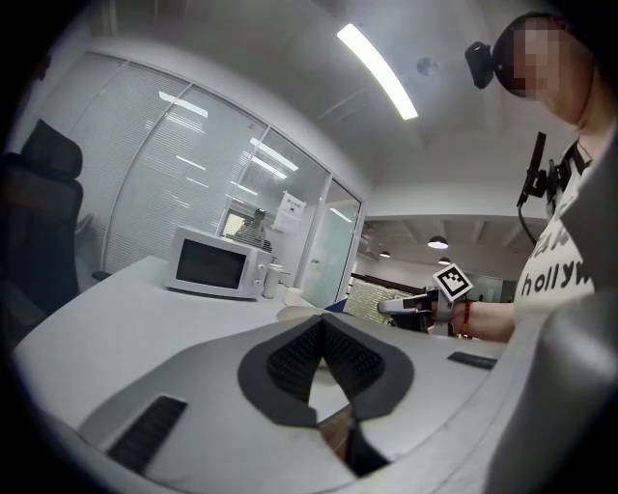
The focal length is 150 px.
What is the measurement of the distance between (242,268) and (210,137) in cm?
149.8

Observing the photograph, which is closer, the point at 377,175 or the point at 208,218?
the point at 208,218

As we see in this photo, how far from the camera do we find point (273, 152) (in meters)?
1.519

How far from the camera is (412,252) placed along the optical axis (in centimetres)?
387.2

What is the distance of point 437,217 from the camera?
1.789 metres

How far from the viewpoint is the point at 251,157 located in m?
1.381

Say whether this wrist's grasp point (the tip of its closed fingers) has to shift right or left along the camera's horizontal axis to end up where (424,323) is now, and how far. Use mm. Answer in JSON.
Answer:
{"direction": "right", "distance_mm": 195}

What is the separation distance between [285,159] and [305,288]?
1799mm

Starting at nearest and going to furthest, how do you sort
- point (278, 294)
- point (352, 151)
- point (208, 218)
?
point (278, 294) < point (208, 218) < point (352, 151)

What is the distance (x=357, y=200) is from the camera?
2.499 m

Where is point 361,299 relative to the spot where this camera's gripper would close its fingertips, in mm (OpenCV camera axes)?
(99, 84, 219)

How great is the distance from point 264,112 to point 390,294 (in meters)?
2.147

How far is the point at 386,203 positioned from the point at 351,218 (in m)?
0.684

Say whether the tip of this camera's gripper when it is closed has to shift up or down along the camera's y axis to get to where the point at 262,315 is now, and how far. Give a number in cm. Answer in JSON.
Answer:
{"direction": "down", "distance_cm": 24.6}

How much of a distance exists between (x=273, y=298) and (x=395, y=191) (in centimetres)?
252.3

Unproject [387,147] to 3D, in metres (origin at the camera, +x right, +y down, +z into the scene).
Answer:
(1.276, -1.735, 2.195)

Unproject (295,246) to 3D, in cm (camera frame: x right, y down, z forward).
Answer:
(-27.2, 4.7, 186.6)

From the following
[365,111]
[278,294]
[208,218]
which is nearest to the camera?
[278,294]

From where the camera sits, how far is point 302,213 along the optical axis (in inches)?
73.70

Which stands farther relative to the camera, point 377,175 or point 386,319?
point 377,175

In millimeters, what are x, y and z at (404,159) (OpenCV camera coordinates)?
(1606, -1541, 2232)

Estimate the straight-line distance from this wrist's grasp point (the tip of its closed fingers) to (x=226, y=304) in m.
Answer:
0.605

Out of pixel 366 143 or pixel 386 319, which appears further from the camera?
pixel 366 143

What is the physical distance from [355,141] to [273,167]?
5.536 ft

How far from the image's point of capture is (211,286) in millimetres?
524

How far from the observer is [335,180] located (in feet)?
7.011

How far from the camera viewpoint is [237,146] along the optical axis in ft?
4.164
